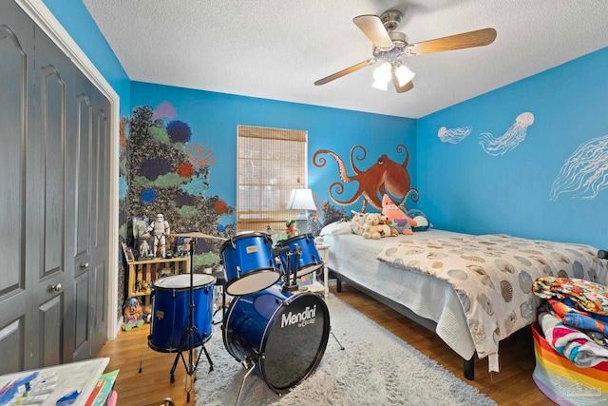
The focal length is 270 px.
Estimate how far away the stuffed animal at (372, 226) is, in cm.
314.8
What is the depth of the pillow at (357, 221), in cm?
336.9
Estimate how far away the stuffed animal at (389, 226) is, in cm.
319.9
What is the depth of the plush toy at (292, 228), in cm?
308.2
